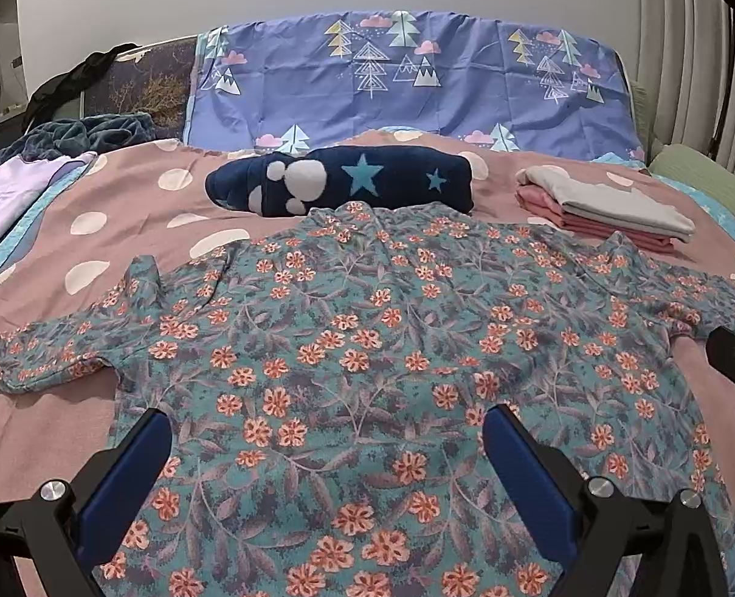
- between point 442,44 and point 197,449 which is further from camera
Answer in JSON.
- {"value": "point 442,44"}
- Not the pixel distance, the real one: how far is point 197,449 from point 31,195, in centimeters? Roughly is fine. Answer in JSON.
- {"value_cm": 71}
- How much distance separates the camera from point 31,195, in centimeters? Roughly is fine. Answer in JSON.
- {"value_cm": 50}
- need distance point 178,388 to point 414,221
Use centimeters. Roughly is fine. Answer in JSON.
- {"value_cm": 31}
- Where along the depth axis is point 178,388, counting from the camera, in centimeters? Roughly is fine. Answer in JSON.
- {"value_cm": 22}
